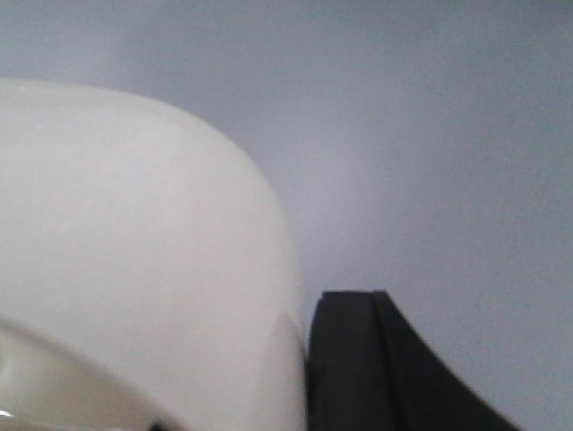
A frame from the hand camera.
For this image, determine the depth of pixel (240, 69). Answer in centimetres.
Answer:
Maybe 166.3 centimetres.
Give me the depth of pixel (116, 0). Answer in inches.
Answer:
Estimated at 76.7 inches.
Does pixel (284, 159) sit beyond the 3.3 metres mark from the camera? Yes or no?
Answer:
no
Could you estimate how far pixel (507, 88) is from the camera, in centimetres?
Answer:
Approximately 147.8 centimetres.
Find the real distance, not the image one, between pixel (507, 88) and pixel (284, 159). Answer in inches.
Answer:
That's roughly 22.2 inches.
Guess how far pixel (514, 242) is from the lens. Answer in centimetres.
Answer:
The camera is 123.3 centimetres from pixel (514, 242).
